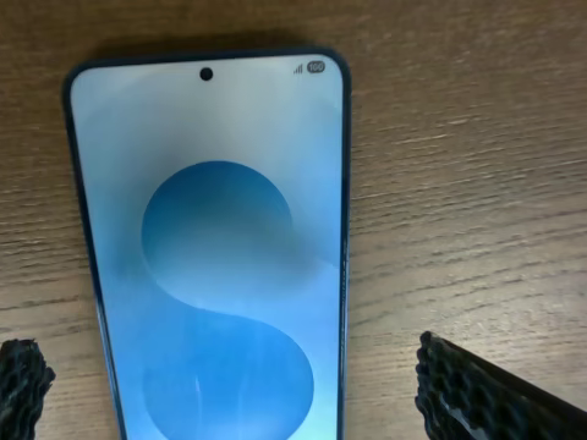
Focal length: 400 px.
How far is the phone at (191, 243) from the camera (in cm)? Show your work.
Actual size ≈ 7.6 cm
Opposite edges: (87, 243), (346, 243)
Size in pixels = 346 - 87 = 259 px
Depth = focal length · actual size / size in pixels = 400 · 7.6 / 259 = 11.7 cm
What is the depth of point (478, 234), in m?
0.128
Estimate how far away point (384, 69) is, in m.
0.113
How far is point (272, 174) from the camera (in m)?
0.111
